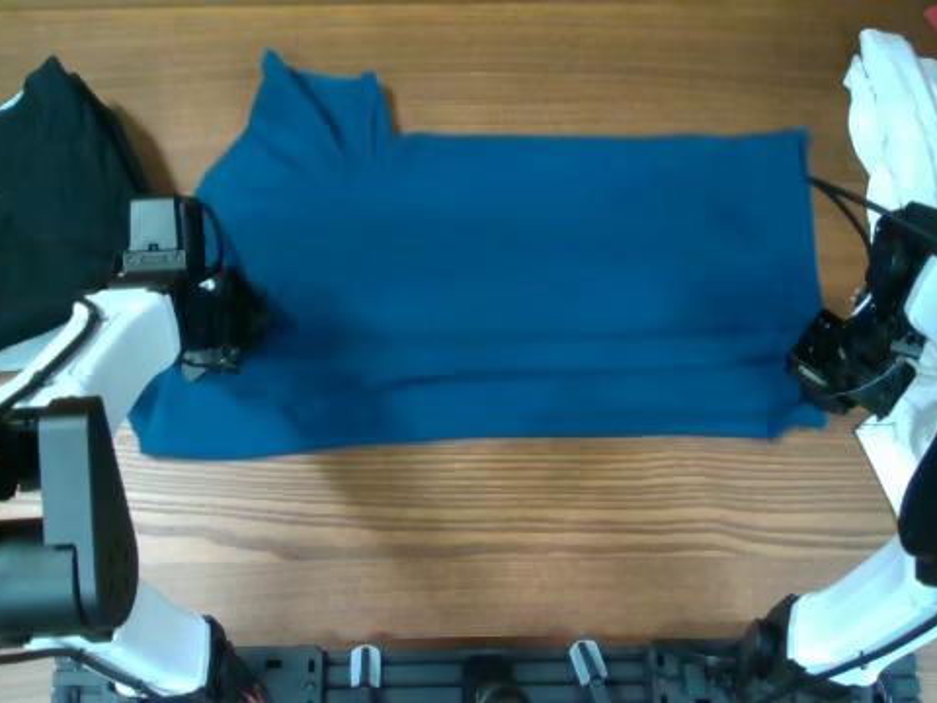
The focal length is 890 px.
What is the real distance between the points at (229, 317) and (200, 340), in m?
0.06
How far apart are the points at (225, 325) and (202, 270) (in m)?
0.06
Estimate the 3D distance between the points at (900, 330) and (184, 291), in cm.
57.1
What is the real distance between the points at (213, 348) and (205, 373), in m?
0.05
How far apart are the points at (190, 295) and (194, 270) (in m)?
0.09
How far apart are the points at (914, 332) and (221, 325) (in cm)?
58.5
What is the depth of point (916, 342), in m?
0.72
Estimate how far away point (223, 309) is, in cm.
80.3
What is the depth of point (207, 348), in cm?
79.5
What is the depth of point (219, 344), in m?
0.80
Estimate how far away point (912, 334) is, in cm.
72.4
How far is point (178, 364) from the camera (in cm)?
84.5
